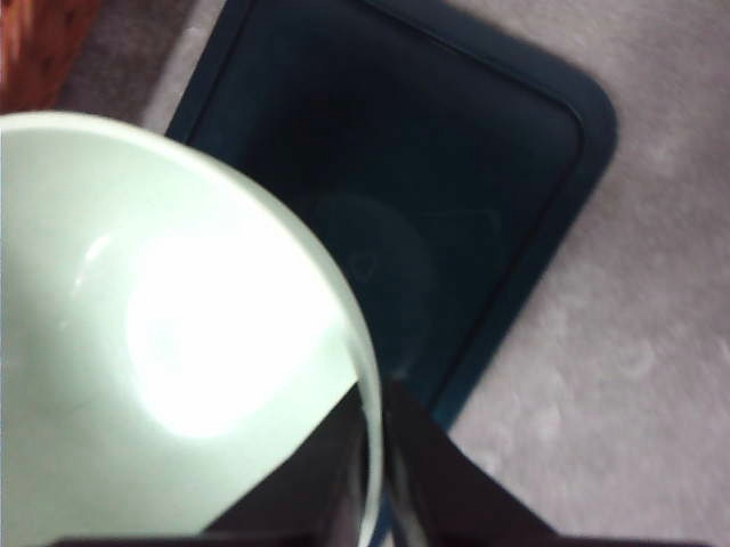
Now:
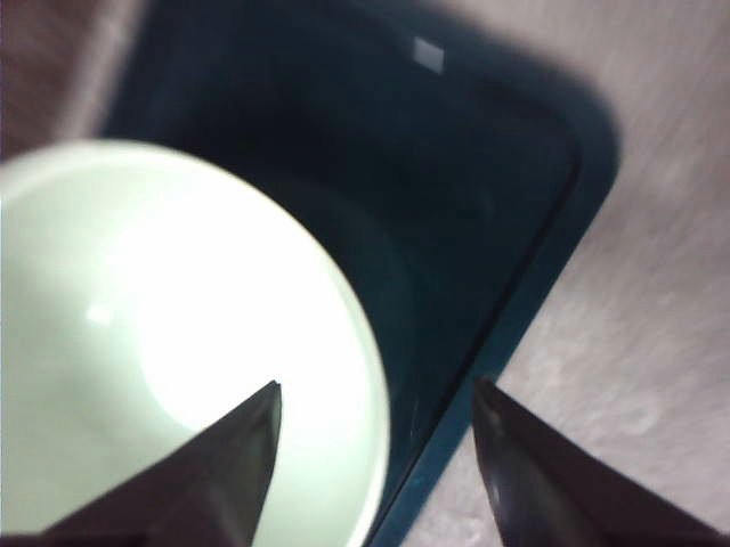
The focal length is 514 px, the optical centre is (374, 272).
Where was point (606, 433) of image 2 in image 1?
[606, 379]
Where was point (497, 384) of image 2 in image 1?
[510, 335]
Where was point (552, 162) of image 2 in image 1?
[559, 139]
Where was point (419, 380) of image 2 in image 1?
[441, 329]
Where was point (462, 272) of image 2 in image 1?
[480, 235]
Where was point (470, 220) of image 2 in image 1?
[488, 189]
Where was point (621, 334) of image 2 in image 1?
[619, 290]
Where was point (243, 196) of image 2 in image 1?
moved
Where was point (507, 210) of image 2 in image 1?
[519, 180]
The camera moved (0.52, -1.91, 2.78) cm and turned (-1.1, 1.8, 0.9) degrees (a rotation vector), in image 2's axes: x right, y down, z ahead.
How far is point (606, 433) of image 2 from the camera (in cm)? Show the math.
Match in image 1: (606, 379)
Lens distortion: small
Corrected for the turn = (606, 379) rotated by (1.1, -1.8, -0.9) degrees = (588, 364)
Shift in y = 364 - 433 = -69 px
Pixels from centre = 364 - 272 = 92 px
Depth = (focal length · move down - pixels from centre · move ahead) / shift = (514 · (-1.91) - 92 · 2.78) / (-69) = (-981.74 - 255.76) / (-69) = -1237.5 / (-69) = 17.9 cm
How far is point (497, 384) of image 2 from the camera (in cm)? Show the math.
Match in image 1: (510, 335)
Lens distortion: small
Corrected for the turn = (510, 335) rotated by (1.1, -1.8, -0.9) degrees = (493, 323)
Shift in y = 323 - 384 = -61 px
Pixels from centre = 323 - 272 = 51 px
Depth = (focal length · move down - pixels from centre · move ahead) / shift = (514 · (-1.91) - 51 · 2.78) / (-61) = (-981.74 - 141.78) / (-61) = -1123.52 / (-61) = 18.4 cm
